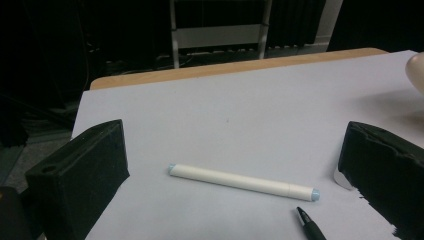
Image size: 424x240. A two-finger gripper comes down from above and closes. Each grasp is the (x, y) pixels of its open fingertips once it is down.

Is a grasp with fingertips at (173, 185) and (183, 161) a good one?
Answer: No

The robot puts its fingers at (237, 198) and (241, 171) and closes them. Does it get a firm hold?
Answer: Yes

